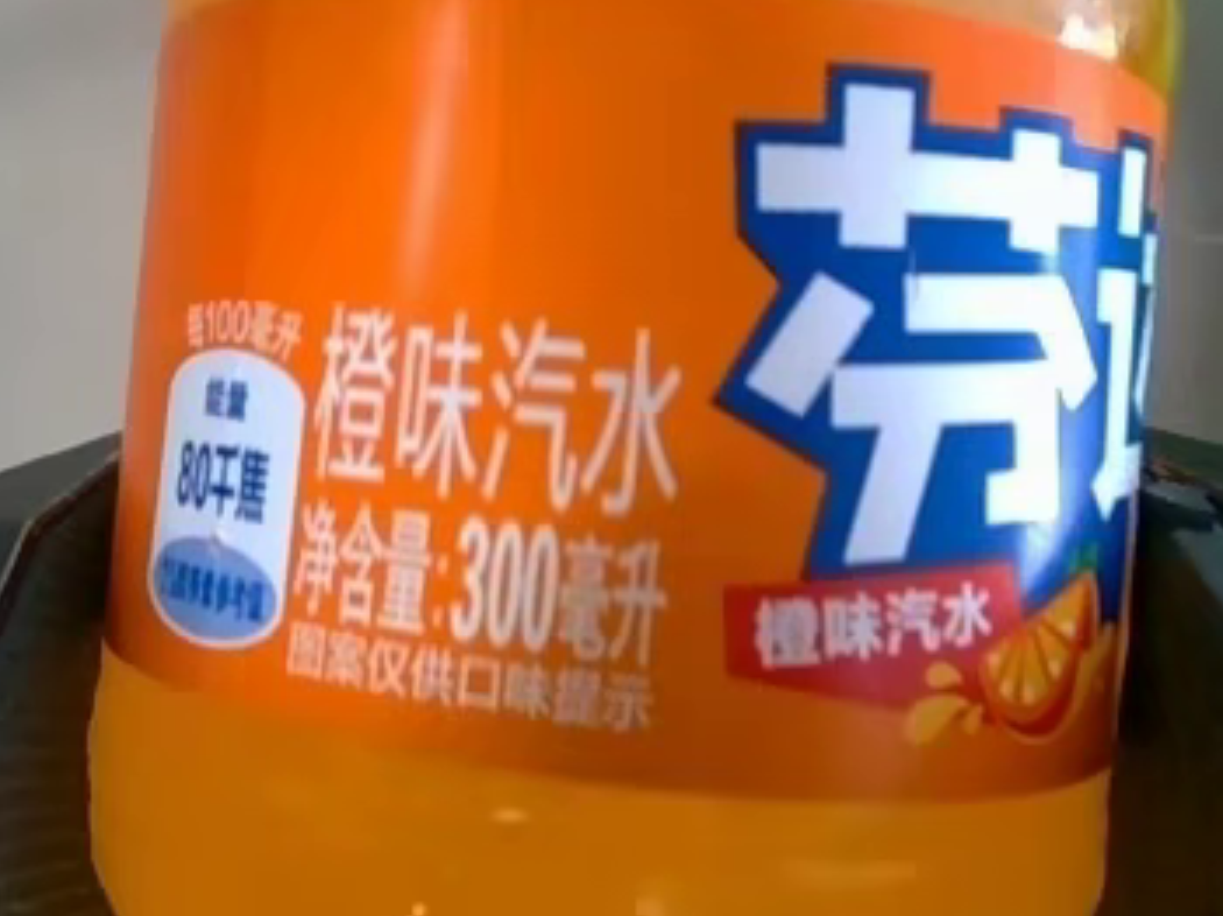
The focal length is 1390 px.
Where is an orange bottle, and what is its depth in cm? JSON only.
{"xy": [634, 410], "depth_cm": 6.0}
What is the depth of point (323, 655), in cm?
6.3
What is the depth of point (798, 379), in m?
0.06
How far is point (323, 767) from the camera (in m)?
0.06
